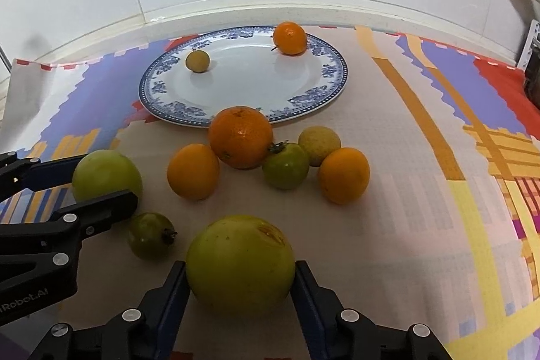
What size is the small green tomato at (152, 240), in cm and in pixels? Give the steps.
True size ≈ 2.6 cm
Edge pixels: (152, 212), (152, 260)
Size in pixels = 260 − 212 = 48 px
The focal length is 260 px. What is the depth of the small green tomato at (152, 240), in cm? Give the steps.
Depth = focal length × true size / size in pixels = 260 × 2.6 / 48 = 14.1 cm
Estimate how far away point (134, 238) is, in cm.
13.2
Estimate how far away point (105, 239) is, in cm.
15.7
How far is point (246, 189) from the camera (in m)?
0.165
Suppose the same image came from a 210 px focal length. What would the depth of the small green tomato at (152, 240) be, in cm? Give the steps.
Depth = focal length × true size / size in pixels = 210 × 2.6 / 48 = 11.4 cm
